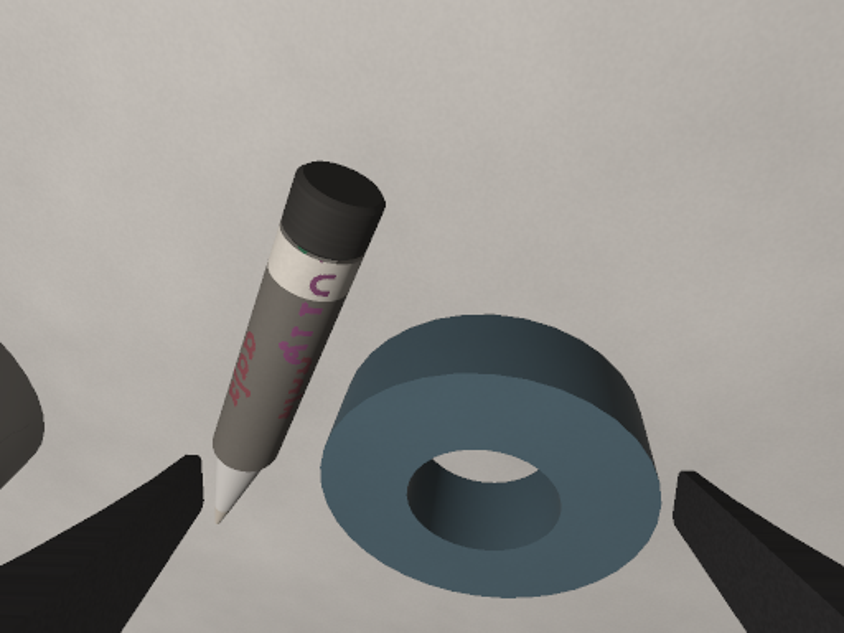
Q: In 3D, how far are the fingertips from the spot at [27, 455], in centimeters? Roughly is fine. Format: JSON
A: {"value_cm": 12}
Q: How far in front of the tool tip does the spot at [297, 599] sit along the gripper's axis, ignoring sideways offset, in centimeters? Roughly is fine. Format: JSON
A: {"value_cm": 5}
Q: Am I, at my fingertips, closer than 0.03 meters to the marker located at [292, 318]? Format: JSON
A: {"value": false}
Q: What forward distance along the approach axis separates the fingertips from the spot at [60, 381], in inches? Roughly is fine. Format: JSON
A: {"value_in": 1}
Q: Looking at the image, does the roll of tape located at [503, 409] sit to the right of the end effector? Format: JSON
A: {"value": true}
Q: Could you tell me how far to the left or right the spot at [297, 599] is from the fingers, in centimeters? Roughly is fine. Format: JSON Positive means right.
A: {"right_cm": -5}
